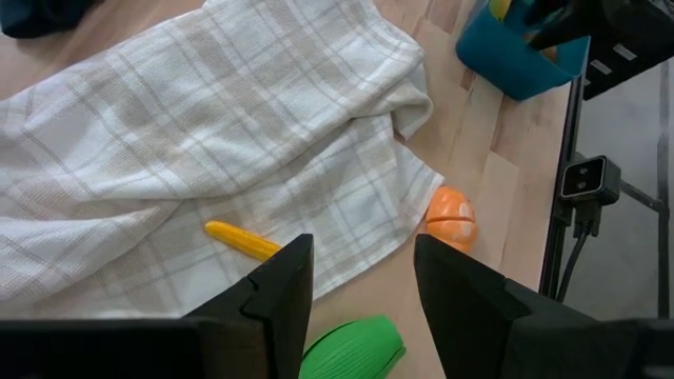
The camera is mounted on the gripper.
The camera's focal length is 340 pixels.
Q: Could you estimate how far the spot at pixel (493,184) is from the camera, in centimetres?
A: I'd say 36.7 cm.
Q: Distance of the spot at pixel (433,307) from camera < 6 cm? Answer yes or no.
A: No
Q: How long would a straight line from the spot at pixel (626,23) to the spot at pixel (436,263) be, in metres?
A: About 0.284 m.
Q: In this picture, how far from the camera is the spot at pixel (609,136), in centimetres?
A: About 184.5 cm from the camera.
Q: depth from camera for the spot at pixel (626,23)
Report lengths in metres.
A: I'd say 0.248 m.
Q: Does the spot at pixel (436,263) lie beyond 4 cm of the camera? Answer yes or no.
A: Yes
